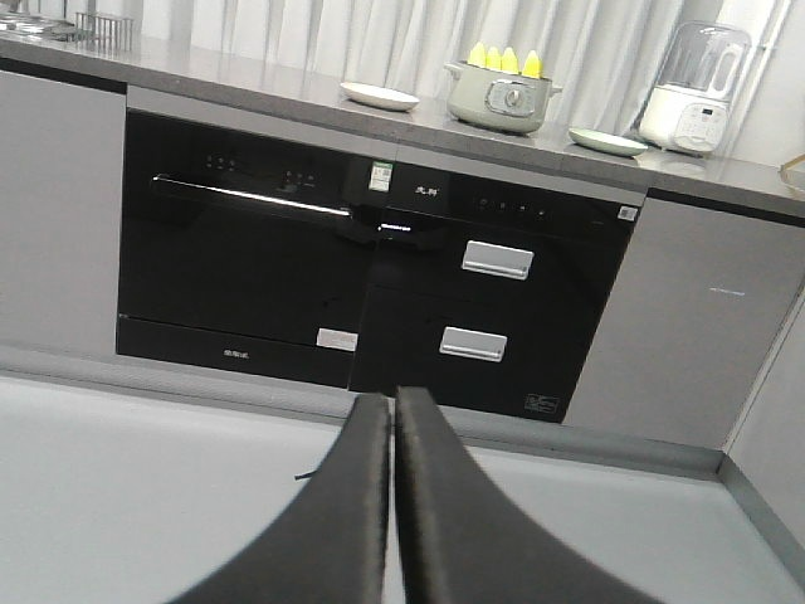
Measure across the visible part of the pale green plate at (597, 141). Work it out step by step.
Physical size ≈ 18.3 cm
Endpoints: (569, 135), (644, 152)
Size in pixels = √((644 - 569)² + (152 - 135)²) = 77 px
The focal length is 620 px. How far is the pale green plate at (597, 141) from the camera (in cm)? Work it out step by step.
Distance = focal length × physical size / size in pixels = 620 × 18.3 / 77 = 147.4 cm
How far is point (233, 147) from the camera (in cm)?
137.2
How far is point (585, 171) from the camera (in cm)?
140.8
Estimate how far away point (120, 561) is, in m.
1.237
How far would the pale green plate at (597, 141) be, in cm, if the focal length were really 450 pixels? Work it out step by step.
Distance = focal length × physical size / size in pixels = 450 × 18.3 / 77 = 106.9 cm
